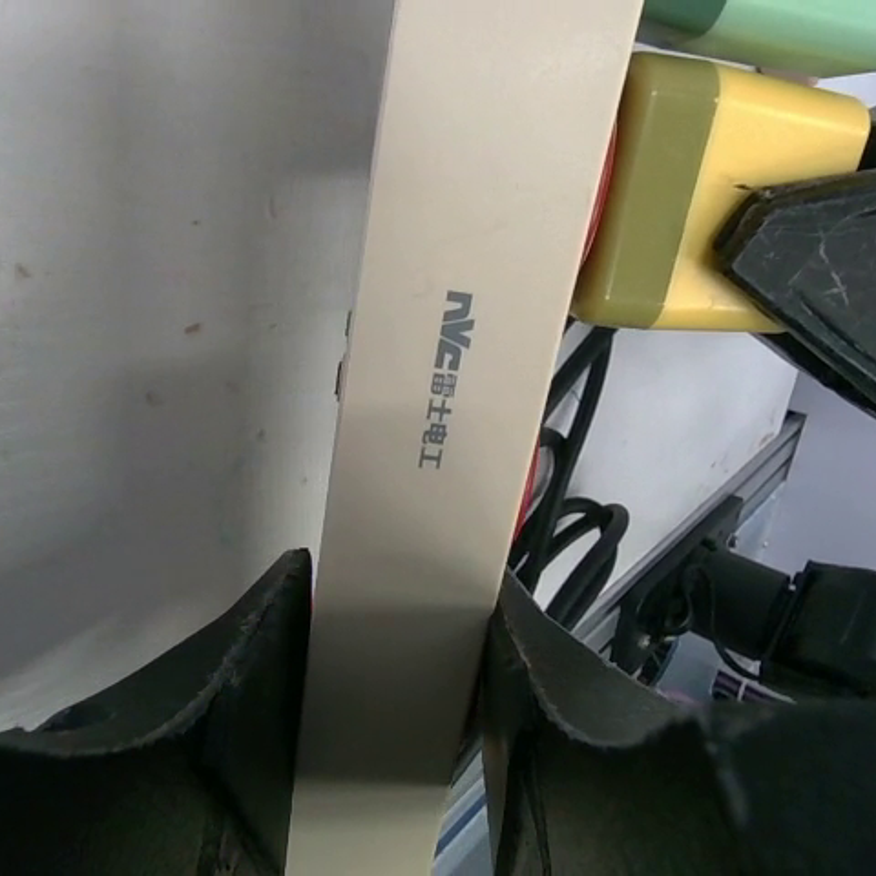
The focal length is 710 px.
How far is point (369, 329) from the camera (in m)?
0.092
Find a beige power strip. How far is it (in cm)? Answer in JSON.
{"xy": [502, 90], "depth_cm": 8.4}
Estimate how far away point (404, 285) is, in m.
0.091
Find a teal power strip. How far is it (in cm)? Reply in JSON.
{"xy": [814, 37], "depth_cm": 9.9}
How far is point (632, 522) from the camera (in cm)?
39.3
